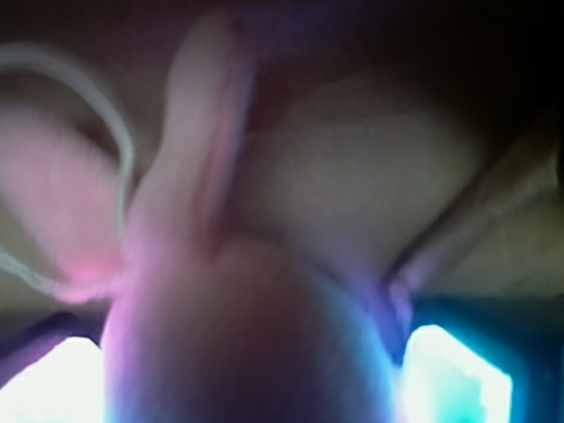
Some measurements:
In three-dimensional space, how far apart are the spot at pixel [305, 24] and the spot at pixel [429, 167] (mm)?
35 millimeters

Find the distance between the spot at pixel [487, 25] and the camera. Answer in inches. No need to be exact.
3 inches

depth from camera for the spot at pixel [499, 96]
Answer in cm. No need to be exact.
7 centimeters

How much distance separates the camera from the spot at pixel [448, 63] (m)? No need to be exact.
0.07 meters

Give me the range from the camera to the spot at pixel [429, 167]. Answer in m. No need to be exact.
0.08 meters

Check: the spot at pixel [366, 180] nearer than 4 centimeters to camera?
no

